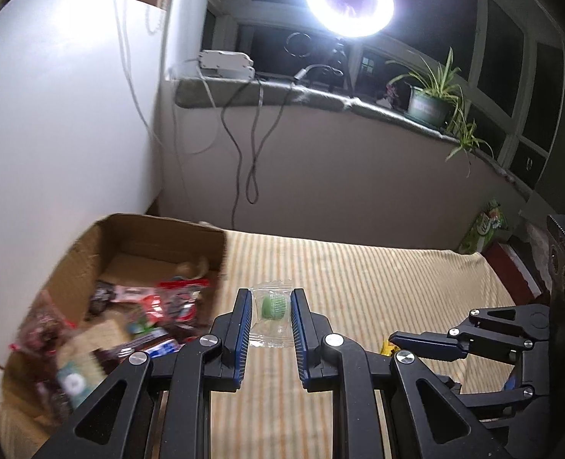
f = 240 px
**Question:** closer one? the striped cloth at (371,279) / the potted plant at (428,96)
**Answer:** the striped cloth

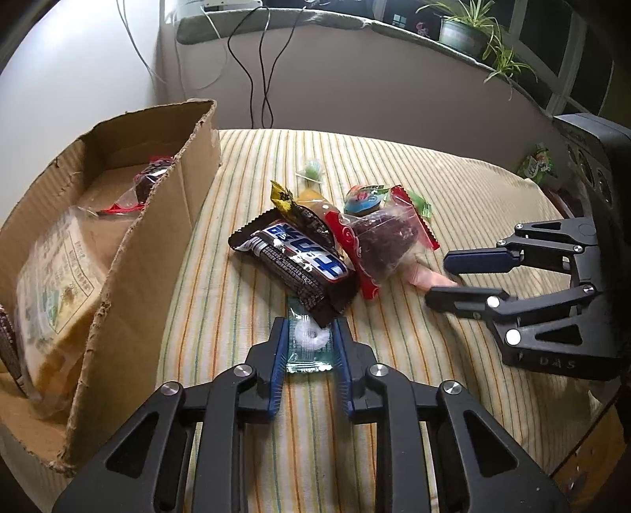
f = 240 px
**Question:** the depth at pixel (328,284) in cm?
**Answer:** 12.5 cm

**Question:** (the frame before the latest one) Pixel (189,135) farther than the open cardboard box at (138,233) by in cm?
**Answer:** 29.5 cm

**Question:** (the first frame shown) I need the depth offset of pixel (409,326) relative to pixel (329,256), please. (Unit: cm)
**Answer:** -7.8 cm

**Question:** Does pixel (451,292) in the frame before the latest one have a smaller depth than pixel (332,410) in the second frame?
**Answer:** nope

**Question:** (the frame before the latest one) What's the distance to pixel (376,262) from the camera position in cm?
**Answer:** 34.3 cm

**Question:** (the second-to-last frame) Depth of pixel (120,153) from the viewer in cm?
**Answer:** 37.2 cm

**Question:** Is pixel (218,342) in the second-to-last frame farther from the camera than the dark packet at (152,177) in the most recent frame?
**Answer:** nope

